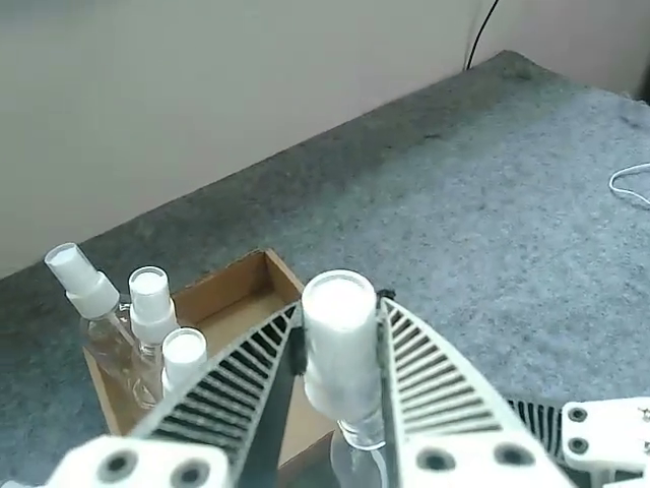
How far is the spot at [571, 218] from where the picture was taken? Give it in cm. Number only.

42.9

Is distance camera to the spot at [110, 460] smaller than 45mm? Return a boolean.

False

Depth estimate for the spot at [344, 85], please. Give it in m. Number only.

0.531

